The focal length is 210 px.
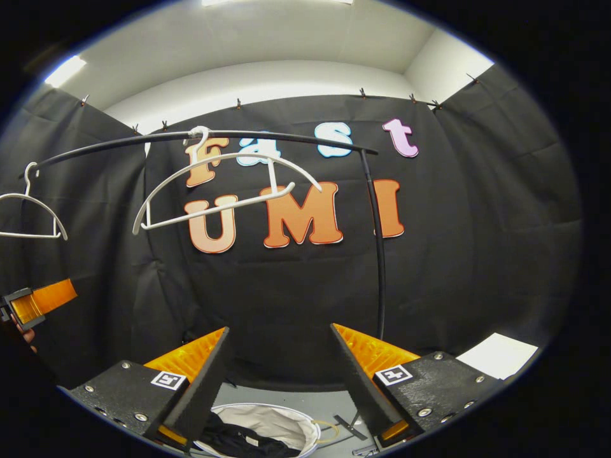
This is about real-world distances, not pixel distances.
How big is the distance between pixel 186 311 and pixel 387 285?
3.611ft

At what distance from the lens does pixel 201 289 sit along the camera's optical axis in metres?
0.954

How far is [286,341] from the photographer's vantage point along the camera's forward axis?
2.933ft

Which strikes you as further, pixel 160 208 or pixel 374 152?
pixel 160 208

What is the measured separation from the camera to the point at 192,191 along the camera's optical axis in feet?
3.395

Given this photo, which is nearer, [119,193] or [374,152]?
[374,152]

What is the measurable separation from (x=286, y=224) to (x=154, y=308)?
93.4cm

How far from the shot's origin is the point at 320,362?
879 millimetres

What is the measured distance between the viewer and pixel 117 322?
599mm

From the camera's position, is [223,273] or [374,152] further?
[223,273]

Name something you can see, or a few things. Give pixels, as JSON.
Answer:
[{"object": "white laundry hamper", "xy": [282, 422]}, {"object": "dark clothes", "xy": [231, 439]}]

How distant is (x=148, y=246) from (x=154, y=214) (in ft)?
0.751

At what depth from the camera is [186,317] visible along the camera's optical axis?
3.064ft

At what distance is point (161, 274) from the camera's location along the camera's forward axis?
36.47 inches

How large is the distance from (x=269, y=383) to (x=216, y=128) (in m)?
1.885

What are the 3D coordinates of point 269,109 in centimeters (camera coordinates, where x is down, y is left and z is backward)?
(-86.4, 19.3, -106.5)

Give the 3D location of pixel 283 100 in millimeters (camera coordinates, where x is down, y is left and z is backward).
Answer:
(-942, 103, -1067)

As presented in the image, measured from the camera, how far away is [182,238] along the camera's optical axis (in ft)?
3.266
